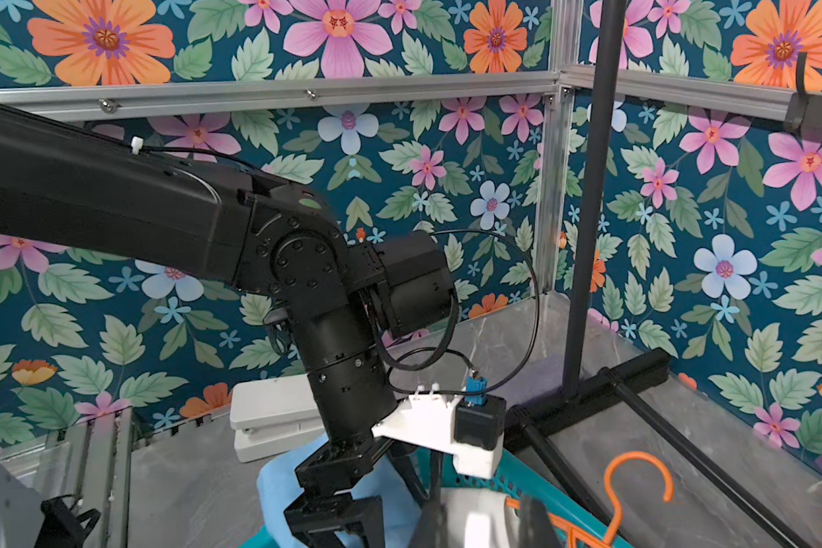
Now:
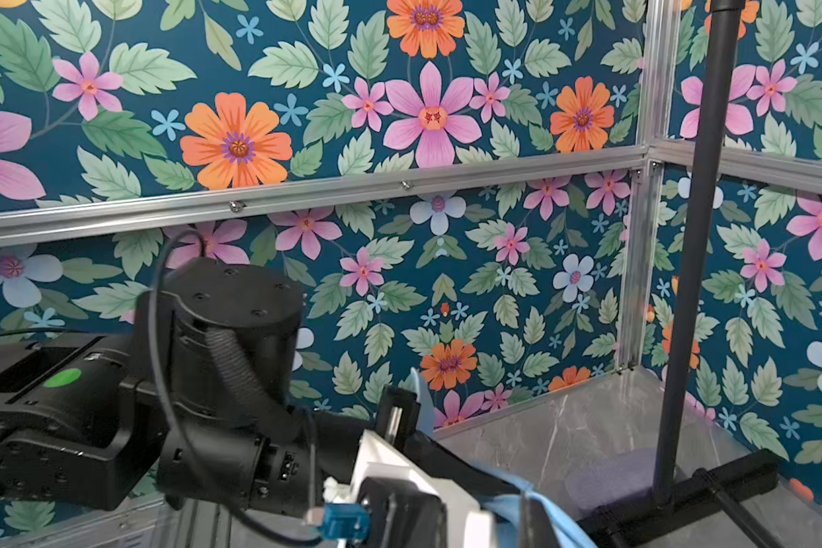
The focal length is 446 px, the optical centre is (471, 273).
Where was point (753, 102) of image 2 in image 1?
[653, 24]
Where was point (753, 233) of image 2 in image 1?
[651, 153]
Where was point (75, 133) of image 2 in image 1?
out of view
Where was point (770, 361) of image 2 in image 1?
[664, 271]
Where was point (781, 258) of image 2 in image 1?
[674, 175]
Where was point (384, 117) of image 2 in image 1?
[283, 18]
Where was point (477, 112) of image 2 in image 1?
[387, 21]
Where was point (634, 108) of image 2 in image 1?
[546, 32]
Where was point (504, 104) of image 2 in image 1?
[415, 15]
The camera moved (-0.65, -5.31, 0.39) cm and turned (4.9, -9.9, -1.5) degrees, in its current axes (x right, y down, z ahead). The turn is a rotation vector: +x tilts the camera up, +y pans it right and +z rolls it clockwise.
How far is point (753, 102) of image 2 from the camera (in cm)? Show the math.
In image 1: (653, 24)
Lens distortion: small, but non-square pixels can throw off triangulation
Depth ≈ 58.2 cm
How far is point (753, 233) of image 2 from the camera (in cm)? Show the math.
In image 1: (651, 153)
Lens distortion: small, but non-square pixels can throw off triangulation
Depth ≈ 61.7 cm
